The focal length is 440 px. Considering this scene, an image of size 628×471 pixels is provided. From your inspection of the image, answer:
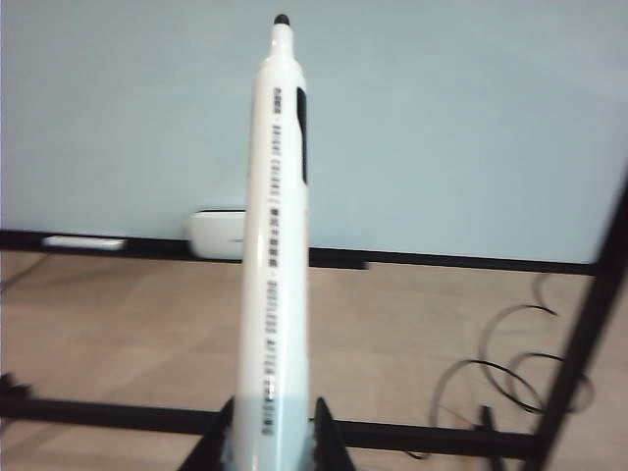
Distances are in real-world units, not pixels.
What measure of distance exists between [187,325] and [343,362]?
541 mm

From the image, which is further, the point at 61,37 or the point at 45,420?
the point at 45,420

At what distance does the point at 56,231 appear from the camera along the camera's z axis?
61.8 centimetres

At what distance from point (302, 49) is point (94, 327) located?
1.354m

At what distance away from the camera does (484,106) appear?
1.550ft

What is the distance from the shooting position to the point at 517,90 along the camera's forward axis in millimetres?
461

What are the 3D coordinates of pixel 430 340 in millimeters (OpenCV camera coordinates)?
(347, 336, 1403)

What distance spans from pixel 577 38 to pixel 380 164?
225 millimetres

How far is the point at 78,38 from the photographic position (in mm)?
487

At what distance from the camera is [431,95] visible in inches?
18.61

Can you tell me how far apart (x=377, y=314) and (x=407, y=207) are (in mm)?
1031

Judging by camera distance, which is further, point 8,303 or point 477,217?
point 8,303

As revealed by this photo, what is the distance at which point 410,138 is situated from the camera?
19.61 inches

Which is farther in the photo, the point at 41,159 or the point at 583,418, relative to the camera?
the point at 583,418

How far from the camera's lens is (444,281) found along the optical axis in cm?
168.1

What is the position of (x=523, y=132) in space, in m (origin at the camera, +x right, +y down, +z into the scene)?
(0.219, -0.109, 0.481)

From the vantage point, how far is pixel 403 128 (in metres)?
0.493
